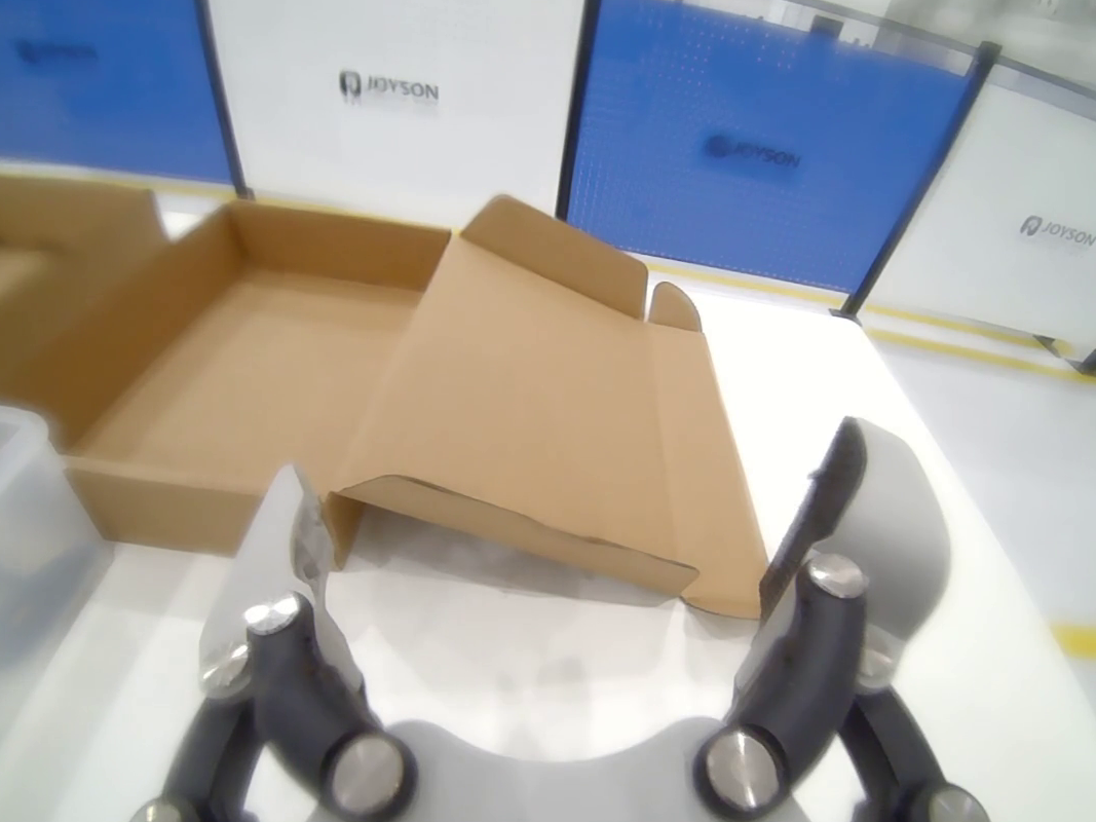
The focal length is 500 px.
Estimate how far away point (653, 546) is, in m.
0.31
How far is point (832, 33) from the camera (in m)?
1.72
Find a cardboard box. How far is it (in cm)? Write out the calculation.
Position in the image: (486, 381)
Edge pixels: (62, 339), (726, 419)
Apparent span = √((726 − 62)² + (419 − 339)²) = 669 px
True span ≈ 48.5 cm
Depth = focal length × true span / apparent span = 500 × 48.5 / 669 = 36.2 cm
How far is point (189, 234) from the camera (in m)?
0.40
